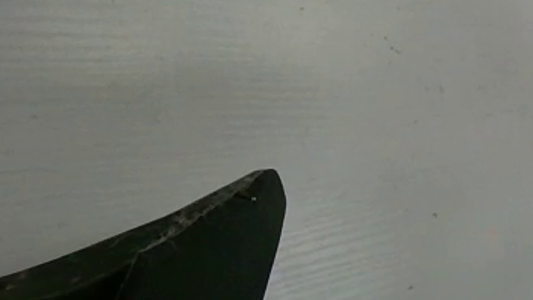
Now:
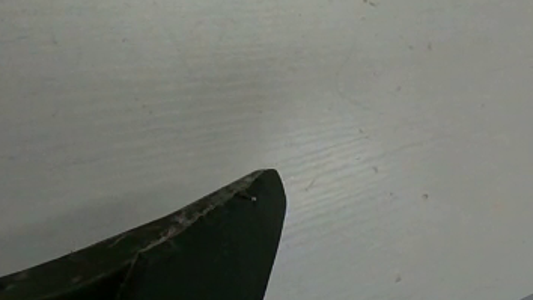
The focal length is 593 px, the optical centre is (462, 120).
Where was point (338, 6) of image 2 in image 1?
[370, 51]
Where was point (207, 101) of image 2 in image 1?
[267, 117]
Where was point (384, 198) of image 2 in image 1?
[401, 213]
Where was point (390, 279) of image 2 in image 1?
[403, 287]
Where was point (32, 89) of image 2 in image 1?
[139, 94]
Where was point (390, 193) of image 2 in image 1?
[406, 210]
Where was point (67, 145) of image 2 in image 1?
[159, 141]
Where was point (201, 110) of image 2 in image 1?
[261, 124]
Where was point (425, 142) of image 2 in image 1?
[435, 169]
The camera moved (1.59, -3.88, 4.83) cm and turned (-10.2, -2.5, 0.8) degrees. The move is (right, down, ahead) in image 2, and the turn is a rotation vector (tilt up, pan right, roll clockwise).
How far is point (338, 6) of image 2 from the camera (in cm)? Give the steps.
Match in image 1: (370, 51)
Lens distortion: small
With the camera's turn undone = (370, 51) rotated by (10.2, 2.5, -0.8) degrees = (392, -58)
Disparity in y = -58 − 6 = -64 px
Pixels from centre = -58 − 120 = -178 px
Depth = (focal length × move down − pixels from centre × move ahead) ÷ disparity = (593 × (-3.88) − (-178) × 4.83) ÷ (-64) = (-2300.84 − (-859.74)) ÷ (-64) = -1441.1 ÷ (-64) = 22.5 cm
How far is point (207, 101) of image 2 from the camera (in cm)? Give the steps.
Match in image 1: (267, 117)
Lens distortion: small
With the camera's turn undone = (267, 117) rotated by (10.2, 2.5, -0.8) degrees = (292, 14)
Disparity in y = 14 − 101 = -87 px
Pixels from centre = 14 − 120 = -106 px
Depth = (focal length × move down − pixels from centre × move ahead) ÷ disparity = (593 × (-3.88) − (-106) × 4.83) ÷ (-87) = (-2300.84 − (-511.98)) ÷ (-87) = -1788.86 ÷ (-87) = 20.6 cm
